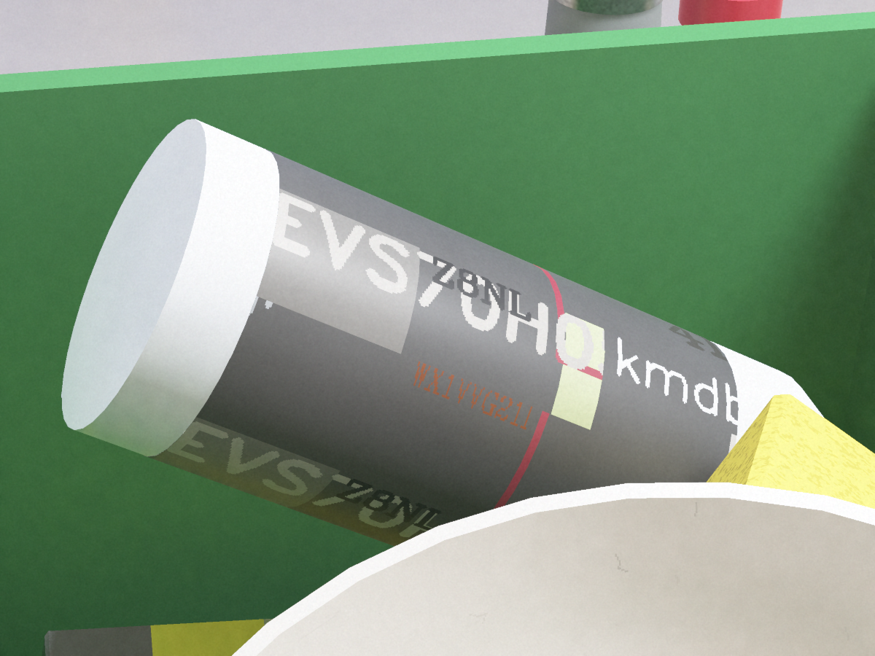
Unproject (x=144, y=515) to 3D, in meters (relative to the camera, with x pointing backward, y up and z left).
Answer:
(-0.537, -0.048, 0.074)

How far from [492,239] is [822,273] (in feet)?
0.30

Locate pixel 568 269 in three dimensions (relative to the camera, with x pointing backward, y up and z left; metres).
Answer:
(-0.526, 0.015, -0.032)

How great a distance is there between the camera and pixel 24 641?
550 mm

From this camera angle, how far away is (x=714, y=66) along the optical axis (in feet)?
1.66

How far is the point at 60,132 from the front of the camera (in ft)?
1.56

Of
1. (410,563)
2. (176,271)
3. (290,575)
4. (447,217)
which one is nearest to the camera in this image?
(410,563)

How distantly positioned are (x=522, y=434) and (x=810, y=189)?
0.16 metres

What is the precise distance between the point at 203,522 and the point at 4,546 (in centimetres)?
5.0

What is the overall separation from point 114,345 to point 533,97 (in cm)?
14.5

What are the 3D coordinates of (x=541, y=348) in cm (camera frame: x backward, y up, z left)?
(-40.4, -0.4, -2.0)

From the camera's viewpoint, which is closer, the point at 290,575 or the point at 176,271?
the point at 176,271

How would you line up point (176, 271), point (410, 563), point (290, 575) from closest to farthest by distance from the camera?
1. point (410, 563)
2. point (176, 271)
3. point (290, 575)

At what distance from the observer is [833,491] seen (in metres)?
0.37

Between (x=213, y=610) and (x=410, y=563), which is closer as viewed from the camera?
(x=410, y=563)

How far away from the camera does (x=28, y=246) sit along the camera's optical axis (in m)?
0.49

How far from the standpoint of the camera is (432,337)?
1.290 feet

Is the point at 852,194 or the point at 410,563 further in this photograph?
the point at 852,194

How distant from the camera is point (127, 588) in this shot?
548 mm

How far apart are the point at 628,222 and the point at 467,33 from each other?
8.319 feet

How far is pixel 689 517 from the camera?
34.8 cm

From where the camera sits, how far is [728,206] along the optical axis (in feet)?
1.73

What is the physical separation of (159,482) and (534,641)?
19.8 centimetres
